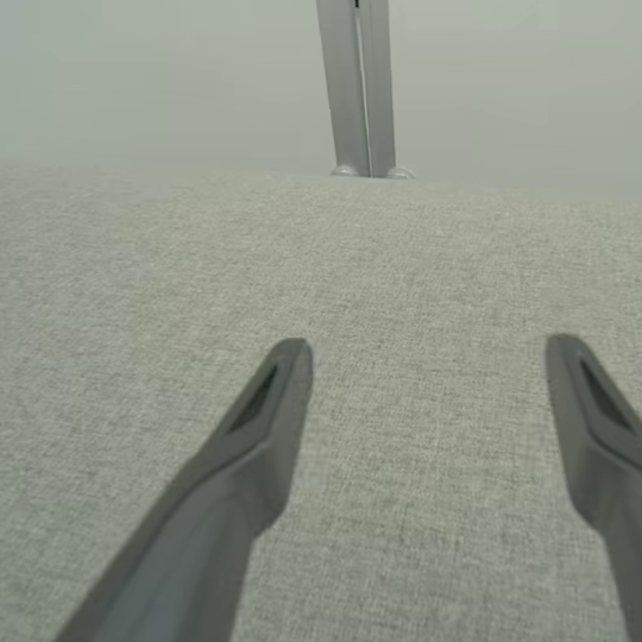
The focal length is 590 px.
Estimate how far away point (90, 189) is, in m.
0.357
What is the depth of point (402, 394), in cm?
19.9
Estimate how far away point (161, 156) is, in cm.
74.1
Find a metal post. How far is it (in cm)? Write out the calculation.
Pixel: (344, 26)
Opposite edges: (319, 32), (390, 26)
Size in pixels = sqrt((390 - 319)^2 + (32 - 26)^2) = 71 px
Physical size: about 7.5 cm
Distance from the camera = focal length * physical size / size in pixels = 590 * 7.5 / 71 = 62.3 cm
